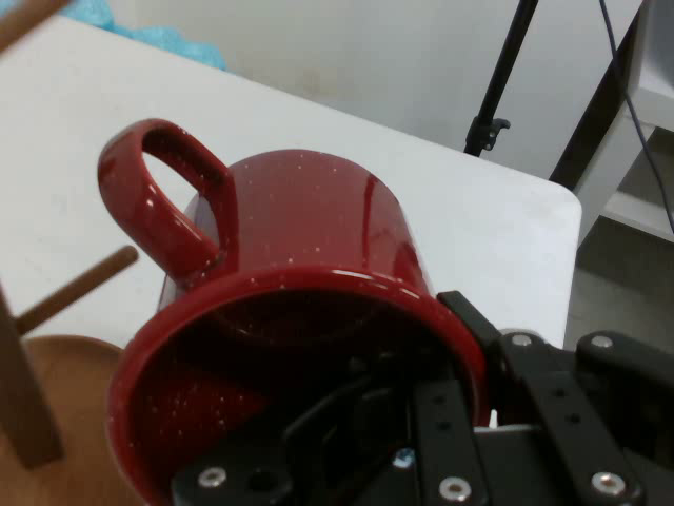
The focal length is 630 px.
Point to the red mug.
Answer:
(305, 307)

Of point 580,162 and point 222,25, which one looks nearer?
point 222,25

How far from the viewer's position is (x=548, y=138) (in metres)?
1.011

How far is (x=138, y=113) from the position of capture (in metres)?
0.593

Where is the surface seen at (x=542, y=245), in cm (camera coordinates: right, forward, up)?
(18.0, 56.1, 0.6)

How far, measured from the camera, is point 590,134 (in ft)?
4.590

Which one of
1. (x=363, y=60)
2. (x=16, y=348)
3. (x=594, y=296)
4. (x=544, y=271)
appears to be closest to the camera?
(x=16, y=348)

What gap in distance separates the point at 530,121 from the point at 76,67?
66.7 centimetres

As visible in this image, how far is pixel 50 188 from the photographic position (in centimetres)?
52.0

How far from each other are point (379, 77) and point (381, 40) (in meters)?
0.065

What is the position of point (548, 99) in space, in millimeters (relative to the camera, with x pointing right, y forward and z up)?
(314, 957, 228)

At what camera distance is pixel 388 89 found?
3.428ft

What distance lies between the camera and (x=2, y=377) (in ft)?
0.959

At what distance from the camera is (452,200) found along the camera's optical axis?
22.87 inches

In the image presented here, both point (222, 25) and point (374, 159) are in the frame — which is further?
point (222, 25)

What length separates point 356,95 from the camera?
3.511ft

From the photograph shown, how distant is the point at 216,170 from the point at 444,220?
0.393 meters

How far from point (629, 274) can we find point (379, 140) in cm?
96.0
